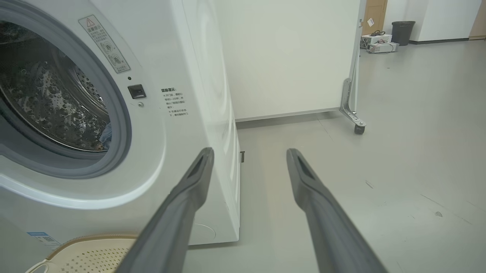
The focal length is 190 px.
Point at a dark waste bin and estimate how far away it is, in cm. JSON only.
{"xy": [402, 27], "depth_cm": 214.3}
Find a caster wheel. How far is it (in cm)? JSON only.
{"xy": [358, 129], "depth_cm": 90.0}
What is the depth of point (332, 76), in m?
0.926
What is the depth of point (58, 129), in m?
0.551
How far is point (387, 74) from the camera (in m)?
1.561
